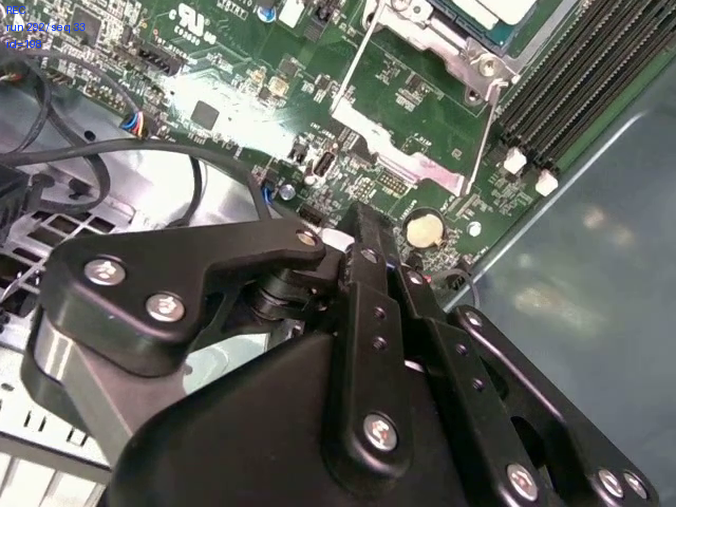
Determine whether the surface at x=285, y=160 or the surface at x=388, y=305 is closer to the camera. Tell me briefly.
The surface at x=388, y=305 is closest.

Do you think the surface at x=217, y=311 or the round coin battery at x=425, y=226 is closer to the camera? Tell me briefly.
The surface at x=217, y=311 is nearer the lens.

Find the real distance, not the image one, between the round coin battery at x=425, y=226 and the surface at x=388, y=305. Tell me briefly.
I get 5.1 inches.

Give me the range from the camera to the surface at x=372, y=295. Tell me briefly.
Around 3.9 inches.

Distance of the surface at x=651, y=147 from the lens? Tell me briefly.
The depth is 6.9 inches.

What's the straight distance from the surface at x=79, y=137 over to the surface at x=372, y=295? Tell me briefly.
I get 7.0 inches.

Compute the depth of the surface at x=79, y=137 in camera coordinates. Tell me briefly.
It's about 7.8 inches away.

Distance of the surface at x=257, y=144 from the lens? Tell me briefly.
Around 8.1 inches.

